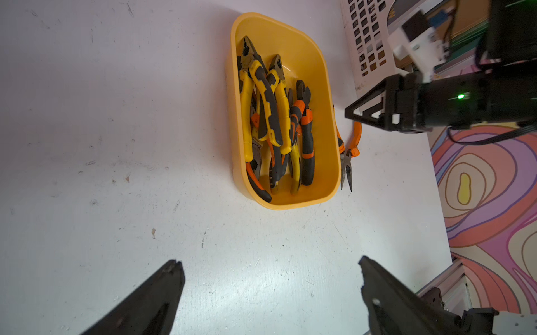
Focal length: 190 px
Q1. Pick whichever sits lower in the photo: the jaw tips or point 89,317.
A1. In the photo, point 89,317 appears lower than the jaw tips.

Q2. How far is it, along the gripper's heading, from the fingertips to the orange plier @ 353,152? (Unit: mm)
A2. That'd be 289 mm.

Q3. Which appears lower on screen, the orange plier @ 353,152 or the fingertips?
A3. The fingertips are lower in the frame.

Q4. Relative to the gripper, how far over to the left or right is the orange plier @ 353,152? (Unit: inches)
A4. Should be 7 in to the right.

